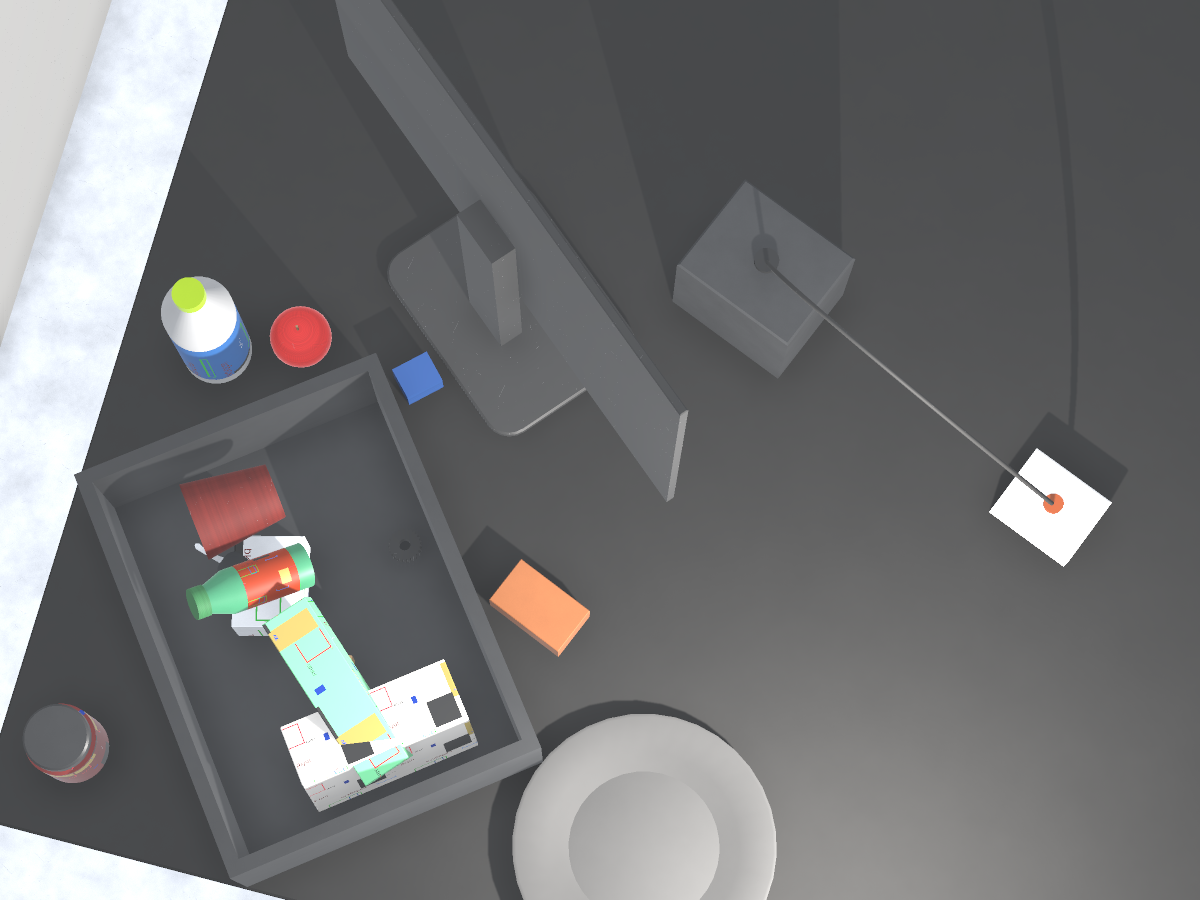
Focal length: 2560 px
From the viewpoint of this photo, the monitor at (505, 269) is 229 centimetres away.
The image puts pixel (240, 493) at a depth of 237 centimetres.
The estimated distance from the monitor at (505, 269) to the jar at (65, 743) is 59 centimetres.
